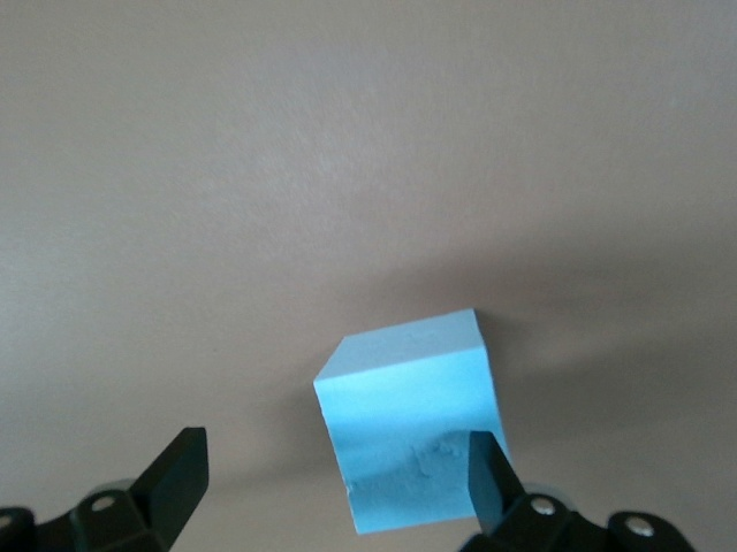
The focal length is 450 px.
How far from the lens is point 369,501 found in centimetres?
15.4

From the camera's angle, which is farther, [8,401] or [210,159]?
[8,401]

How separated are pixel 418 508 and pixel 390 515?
0.01m

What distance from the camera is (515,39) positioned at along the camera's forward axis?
188mm

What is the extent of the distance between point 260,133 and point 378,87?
5.9 centimetres

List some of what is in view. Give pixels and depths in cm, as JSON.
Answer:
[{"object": "blue block", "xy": [408, 420], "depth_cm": 14.9}]

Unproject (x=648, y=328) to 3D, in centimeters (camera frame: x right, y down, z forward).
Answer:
(12.2, 2.2, 19.5)

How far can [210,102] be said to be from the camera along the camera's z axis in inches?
8.36

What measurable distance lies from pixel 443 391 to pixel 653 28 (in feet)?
0.56

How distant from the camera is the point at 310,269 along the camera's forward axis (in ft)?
0.70

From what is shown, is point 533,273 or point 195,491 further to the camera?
point 533,273

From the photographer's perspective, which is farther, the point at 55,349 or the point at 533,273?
the point at 55,349

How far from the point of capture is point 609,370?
0.20m

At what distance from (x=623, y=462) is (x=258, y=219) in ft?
0.68

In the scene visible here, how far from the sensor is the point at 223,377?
229mm

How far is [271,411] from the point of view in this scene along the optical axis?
8.96 inches

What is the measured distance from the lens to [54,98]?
0.22 meters

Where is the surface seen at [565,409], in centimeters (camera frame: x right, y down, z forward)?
(9.0, 6.1, 20.5)
